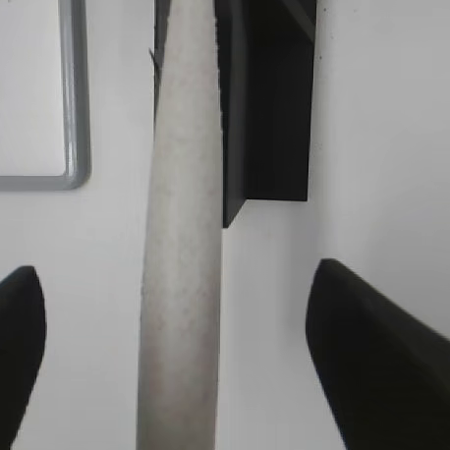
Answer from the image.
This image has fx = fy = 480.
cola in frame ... No
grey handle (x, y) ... <183, 229>
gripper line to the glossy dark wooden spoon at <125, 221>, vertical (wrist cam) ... Glossy dark wooden spoon not found
